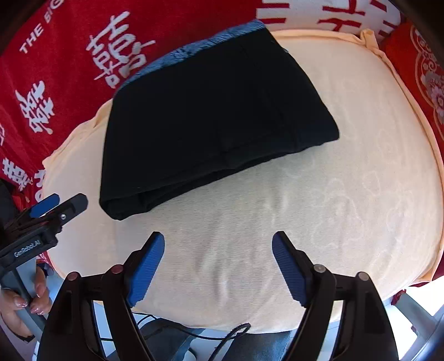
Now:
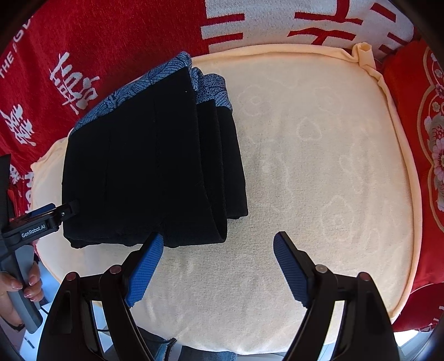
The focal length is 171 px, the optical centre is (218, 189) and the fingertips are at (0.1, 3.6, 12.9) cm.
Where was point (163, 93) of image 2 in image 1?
[250, 42]
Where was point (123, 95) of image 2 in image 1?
[198, 46]
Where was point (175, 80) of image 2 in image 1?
[259, 35]
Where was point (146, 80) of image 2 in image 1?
[225, 34]
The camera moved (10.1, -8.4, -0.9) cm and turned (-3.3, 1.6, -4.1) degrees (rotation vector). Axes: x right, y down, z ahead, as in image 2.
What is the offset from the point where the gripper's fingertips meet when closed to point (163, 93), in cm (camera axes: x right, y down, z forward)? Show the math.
In image 1: (250, 42)
Lens distortion: too large to triangulate
Depth by eye ≈ 14.4 cm
Right of the camera ≈ -5.4 cm
Down from the camera ≈ -9.5 cm
From the fingertips = (right, down, depth) - fingertips = (-5.4, -9.5, 14.4) - (0.1, 3.6, 12.9) = (-5.5, -13.1, 1.5) cm
Between the fingers? no
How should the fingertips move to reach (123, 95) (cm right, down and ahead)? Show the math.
In image 1: (198, 46)
Lens distortion: too large to triangulate
Depth by eye ≈ 16.3 cm
Right of the camera ≈ -11.7 cm
Down from the camera ≈ -11.6 cm
From the fingertips = (right, down, depth) - fingertips = (-11.7, -11.6, 16.3) - (0.1, 3.6, 12.9) = (-11.8, -15.2, 3.4) cm
Between the fingers? no
